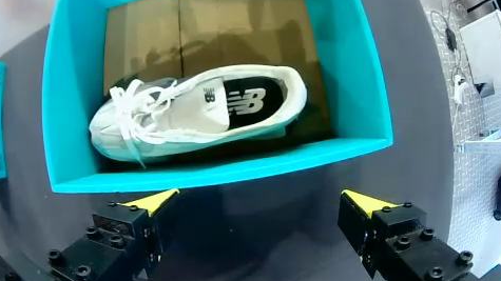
If the shoe at [148, 122] were mistakenly moved to exactly where the dark insole at [253, 97] is, would it shift to the left or right?
[1] right [2] left
-> 1
If you numbered the dark insole at [253, 97] and the shoe at [148, 122] from right to left, which would get number 1: the dark insole at [253, 97] or the shoe at [148, 122]?
[1] the shoe [2] the dark insole
-> 2
